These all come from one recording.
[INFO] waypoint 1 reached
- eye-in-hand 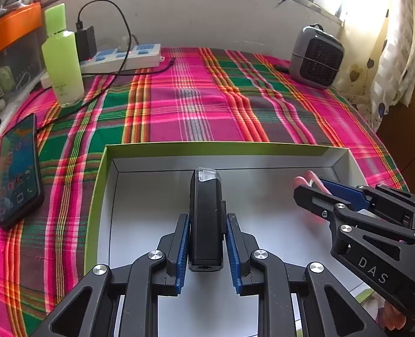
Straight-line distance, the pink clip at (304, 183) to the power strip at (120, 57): 33.4 cm.
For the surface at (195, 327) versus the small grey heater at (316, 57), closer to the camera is the surface at (195, 327).
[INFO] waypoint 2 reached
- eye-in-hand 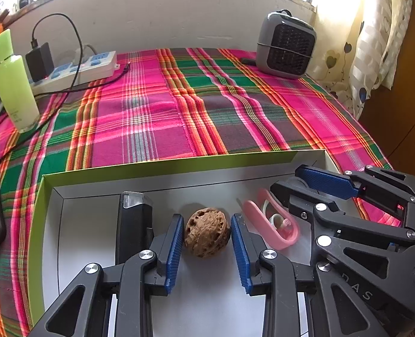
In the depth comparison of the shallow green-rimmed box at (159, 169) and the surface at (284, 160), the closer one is the shallow green-rimmed box at (159, 169).
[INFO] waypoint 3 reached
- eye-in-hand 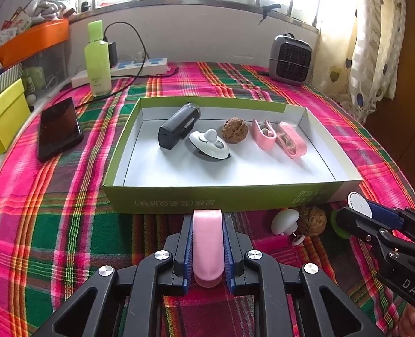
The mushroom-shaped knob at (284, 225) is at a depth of 12.4 cm.
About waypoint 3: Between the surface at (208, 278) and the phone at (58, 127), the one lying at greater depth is the phone at (58, 127).
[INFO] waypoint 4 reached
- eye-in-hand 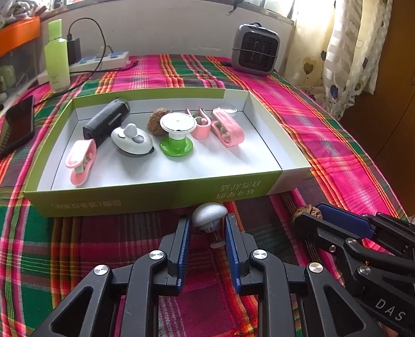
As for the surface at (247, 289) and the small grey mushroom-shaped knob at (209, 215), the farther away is the small grey mushroom-shaped knob at (209, 215).
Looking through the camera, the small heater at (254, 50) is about 37.6 cm away.
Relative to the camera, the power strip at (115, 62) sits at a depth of 33.7 cm.
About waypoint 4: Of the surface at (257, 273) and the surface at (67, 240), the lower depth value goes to the surface at (257, 273).
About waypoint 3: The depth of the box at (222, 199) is 13.2 cm.
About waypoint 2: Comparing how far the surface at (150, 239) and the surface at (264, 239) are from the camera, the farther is the surface at (264, 239).
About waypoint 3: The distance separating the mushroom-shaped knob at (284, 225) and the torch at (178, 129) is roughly 13.6 cm.
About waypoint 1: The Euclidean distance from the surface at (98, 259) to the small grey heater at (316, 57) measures 44.3 cm.
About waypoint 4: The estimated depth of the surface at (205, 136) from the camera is 20.2 cm.
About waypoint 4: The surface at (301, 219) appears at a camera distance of 11.9 cm.
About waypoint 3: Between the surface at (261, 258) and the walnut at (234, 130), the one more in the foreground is the surface at (261, 258).
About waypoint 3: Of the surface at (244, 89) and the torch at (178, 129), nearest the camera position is the torch at (178, 129).
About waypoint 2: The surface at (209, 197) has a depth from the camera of 14.2 cm.
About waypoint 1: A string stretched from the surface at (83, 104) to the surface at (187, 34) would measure 35.5 cm.
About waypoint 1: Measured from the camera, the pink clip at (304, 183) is 14.5 cm away.
